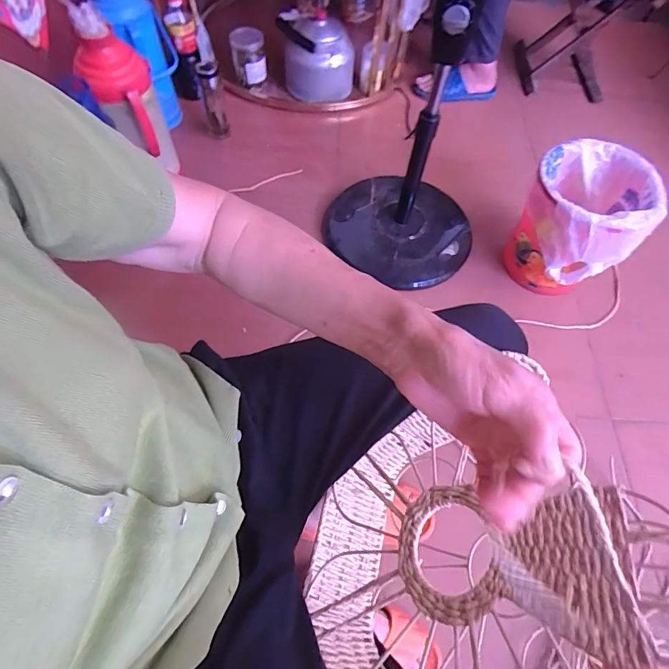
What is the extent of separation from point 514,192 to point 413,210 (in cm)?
30.7

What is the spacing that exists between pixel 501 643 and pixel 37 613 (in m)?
0.728

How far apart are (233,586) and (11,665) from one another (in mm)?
182

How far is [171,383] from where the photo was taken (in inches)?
15.98

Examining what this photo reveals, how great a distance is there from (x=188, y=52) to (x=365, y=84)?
53.2 centimetres

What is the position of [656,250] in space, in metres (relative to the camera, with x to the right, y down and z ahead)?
(0.810, -0.212, 1.061)

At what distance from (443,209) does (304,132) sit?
18.37 inches

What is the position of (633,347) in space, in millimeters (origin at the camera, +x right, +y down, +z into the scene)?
(675, 29, 953)

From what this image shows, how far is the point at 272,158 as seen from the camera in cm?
121.5

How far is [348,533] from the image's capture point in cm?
50.1

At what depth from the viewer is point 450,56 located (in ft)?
2.282

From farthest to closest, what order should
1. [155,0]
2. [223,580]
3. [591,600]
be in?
[155,0]
[223,580]
[591,600]

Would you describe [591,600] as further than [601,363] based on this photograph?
No

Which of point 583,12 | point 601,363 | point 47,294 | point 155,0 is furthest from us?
point 583,12

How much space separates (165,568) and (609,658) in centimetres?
29.5

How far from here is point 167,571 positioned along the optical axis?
0.295 meters

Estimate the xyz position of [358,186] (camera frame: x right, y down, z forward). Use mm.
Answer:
(65, -399, 1141)

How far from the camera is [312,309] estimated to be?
32.8 cm

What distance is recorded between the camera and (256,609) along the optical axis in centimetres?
36.5

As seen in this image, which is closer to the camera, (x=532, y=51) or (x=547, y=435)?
(x=547, y=435)

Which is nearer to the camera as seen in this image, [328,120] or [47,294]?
[47,294]

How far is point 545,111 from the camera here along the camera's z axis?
54.71 inches

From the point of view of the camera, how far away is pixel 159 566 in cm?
28.9
